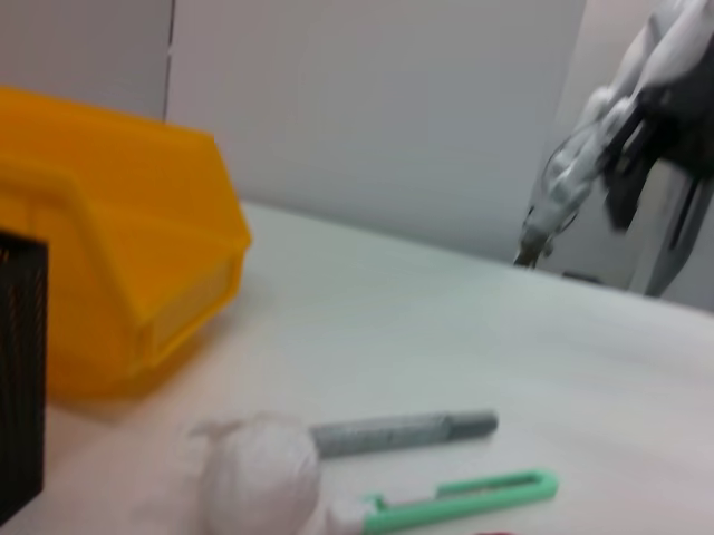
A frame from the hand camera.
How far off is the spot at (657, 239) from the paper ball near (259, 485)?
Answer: about 1.824 m
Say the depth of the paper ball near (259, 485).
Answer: about 0.267 m
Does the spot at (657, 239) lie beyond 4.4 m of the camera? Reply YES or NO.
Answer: NO
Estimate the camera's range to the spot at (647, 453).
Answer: about 0.400 m
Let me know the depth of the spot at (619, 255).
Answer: about 2.416 m
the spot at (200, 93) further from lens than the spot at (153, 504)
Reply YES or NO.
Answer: YES
